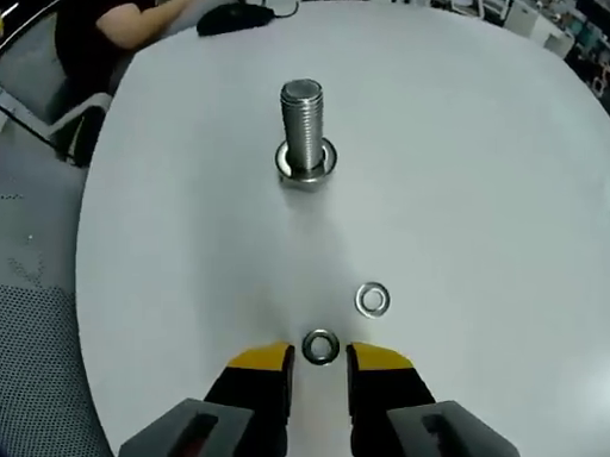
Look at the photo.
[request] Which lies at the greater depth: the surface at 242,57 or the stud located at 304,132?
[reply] surface at 242,57
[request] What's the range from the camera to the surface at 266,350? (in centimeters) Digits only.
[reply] 9.5
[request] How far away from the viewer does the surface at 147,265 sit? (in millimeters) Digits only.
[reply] 143
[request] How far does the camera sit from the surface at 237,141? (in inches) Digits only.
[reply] 6.9
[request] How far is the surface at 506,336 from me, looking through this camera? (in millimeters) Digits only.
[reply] 115
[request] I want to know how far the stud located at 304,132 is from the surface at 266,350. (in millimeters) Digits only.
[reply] 101
